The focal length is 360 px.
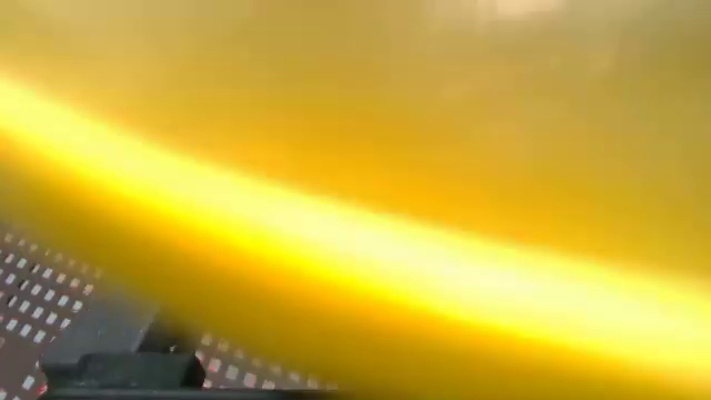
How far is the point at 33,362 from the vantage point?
199 millimetres
